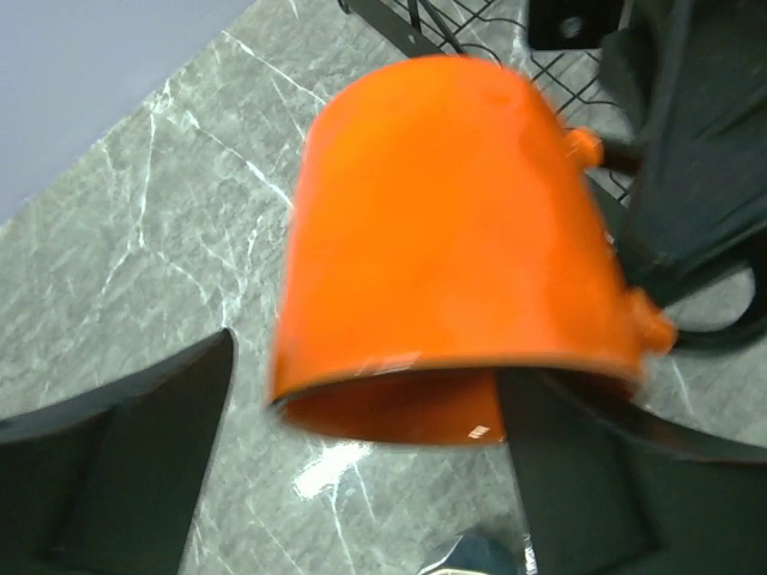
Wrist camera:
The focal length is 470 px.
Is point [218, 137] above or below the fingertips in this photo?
above
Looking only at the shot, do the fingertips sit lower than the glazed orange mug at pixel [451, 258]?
yes
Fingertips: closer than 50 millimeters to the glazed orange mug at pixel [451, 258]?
no
